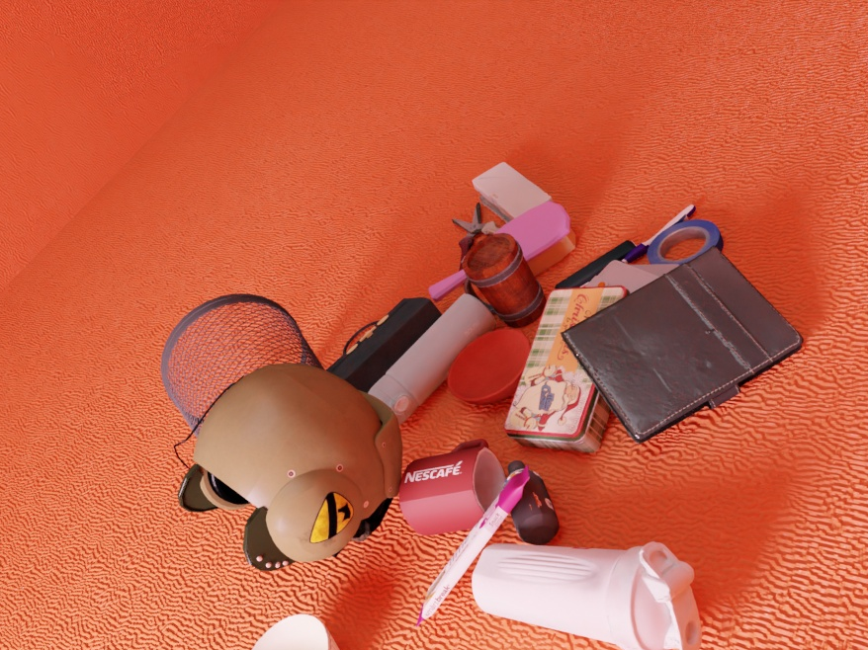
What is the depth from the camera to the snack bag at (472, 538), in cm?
95.6
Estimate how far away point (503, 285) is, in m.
1.200
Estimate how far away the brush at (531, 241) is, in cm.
132.0
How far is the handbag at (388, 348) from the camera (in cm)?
135.5
